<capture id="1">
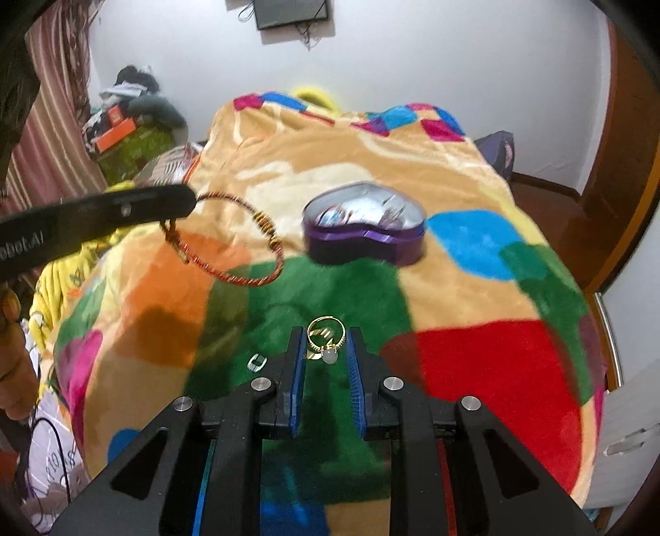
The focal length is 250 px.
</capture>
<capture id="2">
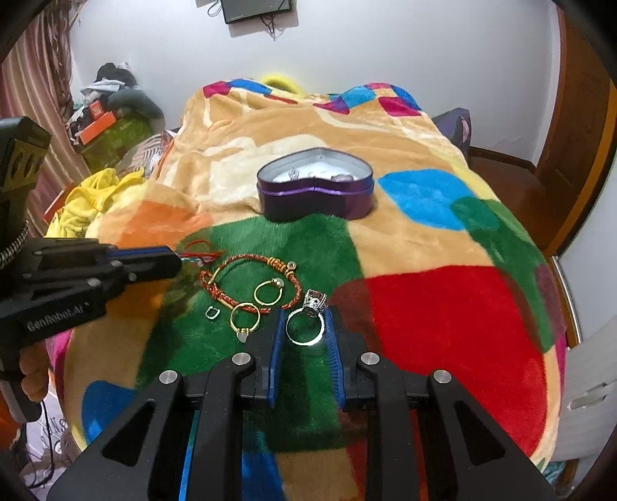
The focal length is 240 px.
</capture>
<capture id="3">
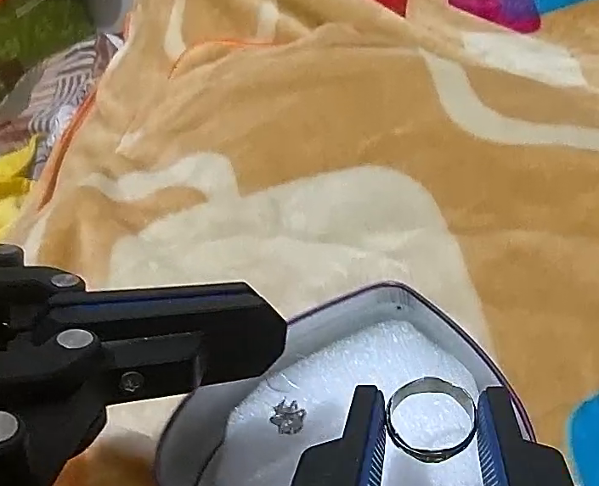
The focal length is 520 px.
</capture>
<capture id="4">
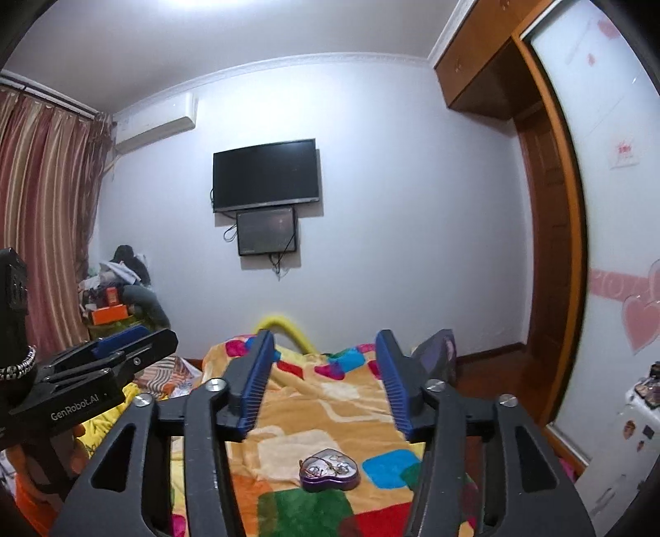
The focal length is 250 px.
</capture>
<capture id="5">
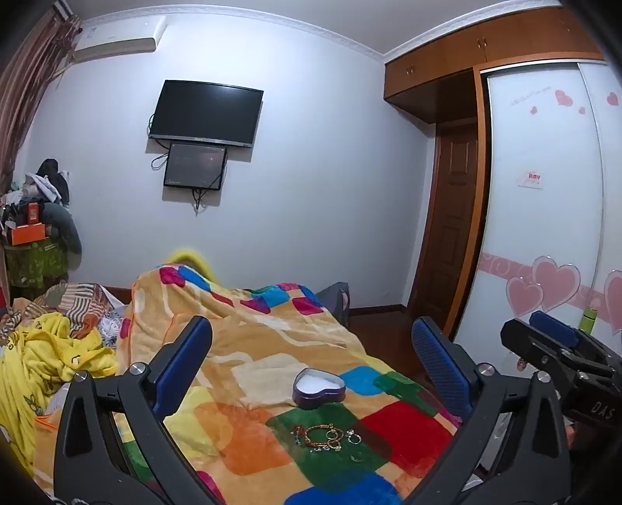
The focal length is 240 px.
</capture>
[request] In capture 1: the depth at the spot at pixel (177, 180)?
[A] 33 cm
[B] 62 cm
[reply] [B]
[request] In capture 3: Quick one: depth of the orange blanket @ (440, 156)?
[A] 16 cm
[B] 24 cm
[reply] [B]
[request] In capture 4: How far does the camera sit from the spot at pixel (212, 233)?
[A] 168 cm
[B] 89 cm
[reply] [A]
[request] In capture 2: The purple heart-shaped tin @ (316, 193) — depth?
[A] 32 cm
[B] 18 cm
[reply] [B]
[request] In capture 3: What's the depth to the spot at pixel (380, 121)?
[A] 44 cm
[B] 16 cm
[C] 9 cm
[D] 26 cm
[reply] [D]
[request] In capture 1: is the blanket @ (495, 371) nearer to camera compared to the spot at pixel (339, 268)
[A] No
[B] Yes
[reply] [B]
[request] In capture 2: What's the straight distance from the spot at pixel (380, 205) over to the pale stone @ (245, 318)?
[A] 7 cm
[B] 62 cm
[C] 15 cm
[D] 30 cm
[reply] [C]
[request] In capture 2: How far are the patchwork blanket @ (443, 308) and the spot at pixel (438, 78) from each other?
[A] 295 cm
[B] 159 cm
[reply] [B]
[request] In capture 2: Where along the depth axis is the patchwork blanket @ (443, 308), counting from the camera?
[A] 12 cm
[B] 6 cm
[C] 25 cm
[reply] [A]
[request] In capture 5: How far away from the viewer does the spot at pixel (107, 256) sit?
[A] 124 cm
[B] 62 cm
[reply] [A]
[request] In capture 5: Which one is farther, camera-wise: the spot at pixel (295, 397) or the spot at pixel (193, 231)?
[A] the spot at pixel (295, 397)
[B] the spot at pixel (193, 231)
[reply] [B]
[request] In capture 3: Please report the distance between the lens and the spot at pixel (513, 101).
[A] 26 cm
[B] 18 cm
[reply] [A]
